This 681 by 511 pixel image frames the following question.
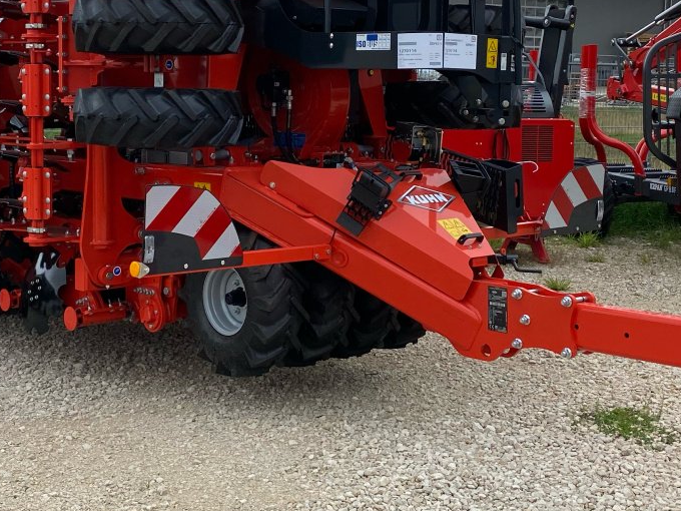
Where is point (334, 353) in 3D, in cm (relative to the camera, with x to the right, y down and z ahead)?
(-3, 47, 615)

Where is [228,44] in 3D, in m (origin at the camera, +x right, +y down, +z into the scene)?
(-0.52, -0.97, 5.68)

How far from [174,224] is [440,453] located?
1665mm

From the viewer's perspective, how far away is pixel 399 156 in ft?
22.7

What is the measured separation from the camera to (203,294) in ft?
20.3

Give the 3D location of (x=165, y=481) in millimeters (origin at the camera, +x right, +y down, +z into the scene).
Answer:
(-712, 913, 5107)

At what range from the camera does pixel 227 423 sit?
19.3 ft

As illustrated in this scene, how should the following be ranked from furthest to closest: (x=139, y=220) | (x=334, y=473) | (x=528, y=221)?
1. (x=528, y=221)
2. (x=139, y=220)
3. (x=334, y=473)

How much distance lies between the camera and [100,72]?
6091 millimetres

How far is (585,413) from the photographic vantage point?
6178 mm

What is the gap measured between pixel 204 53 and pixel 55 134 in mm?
2358

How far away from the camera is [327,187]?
5791 mm

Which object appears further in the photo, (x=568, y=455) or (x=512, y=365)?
(x=512, y=365)

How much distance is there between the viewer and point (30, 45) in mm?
5959

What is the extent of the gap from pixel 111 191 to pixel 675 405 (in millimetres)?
3019

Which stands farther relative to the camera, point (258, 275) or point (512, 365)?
point (512, 365)

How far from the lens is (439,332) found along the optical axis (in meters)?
5.37

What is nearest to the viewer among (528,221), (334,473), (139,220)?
(334,473)

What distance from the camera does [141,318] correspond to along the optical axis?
20.7 feet

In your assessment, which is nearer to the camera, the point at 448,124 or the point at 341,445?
the point at 341,445

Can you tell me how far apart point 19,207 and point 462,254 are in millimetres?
2683

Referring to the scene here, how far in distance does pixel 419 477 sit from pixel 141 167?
221 cm

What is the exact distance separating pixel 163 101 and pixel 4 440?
1690mm
